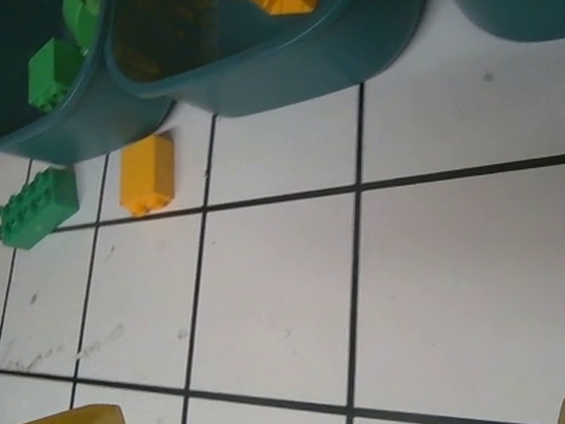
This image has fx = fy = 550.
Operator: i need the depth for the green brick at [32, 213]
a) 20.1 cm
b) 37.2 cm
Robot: b) 37.2 cm
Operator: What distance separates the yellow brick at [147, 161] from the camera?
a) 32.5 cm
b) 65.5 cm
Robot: a) 32.5 cm
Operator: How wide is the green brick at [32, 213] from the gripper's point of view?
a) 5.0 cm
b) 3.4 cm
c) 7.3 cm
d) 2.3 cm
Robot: b) 3.4 cm
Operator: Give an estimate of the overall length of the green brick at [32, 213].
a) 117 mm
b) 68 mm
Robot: b) 68 mm
